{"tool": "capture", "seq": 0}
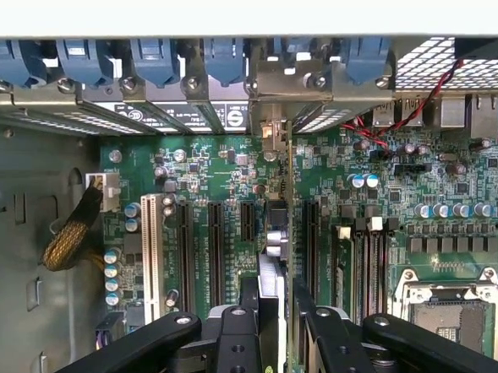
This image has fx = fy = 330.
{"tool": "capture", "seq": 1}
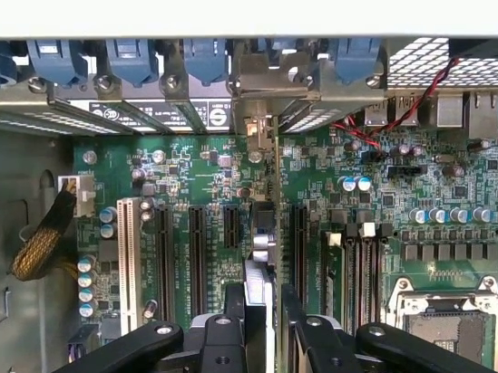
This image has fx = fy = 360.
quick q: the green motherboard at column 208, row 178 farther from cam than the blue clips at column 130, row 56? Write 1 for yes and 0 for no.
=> 1
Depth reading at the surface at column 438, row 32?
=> Roughly 6.8cm
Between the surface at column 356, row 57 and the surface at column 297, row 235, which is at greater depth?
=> The surface at column 297, row 235
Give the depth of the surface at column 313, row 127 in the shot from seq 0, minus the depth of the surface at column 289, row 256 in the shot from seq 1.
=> -4.9cm
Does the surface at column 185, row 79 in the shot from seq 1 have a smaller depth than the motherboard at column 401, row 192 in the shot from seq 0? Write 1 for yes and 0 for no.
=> 1
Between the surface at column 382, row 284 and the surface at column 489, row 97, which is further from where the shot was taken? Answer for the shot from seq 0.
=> The surface at column 382, row 284
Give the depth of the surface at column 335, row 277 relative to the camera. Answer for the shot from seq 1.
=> Roughly 22.4cm
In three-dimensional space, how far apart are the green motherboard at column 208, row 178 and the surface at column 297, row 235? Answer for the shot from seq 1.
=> Roughly 6.5cm
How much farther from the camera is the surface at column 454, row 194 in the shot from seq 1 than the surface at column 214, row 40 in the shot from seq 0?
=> 13.8cm
